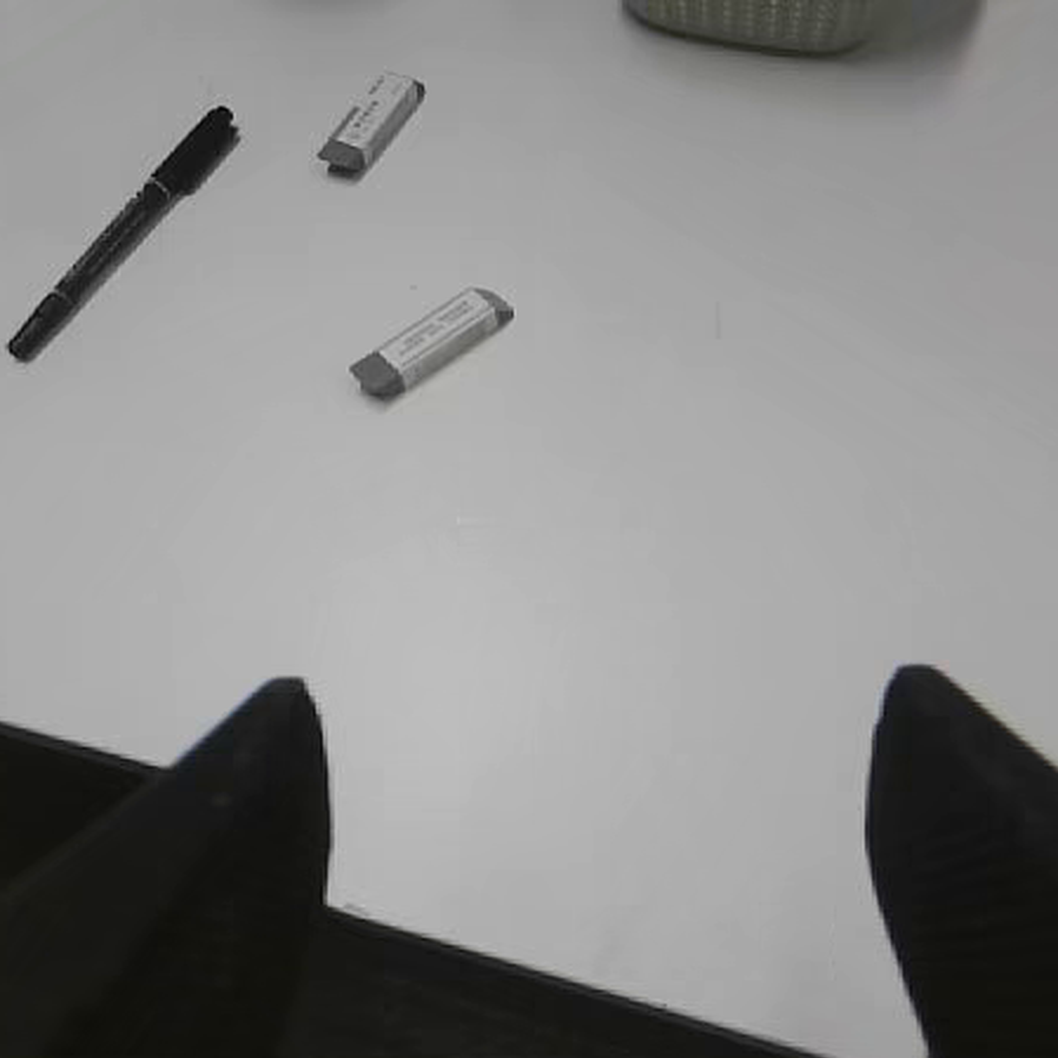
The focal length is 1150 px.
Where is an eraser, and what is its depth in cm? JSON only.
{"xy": [465, 319], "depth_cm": 42.1}
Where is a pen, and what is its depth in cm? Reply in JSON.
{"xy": [199, 151], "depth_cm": 47.3}
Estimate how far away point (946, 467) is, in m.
0.40
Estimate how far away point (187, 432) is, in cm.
40.7
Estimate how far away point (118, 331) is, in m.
0.43
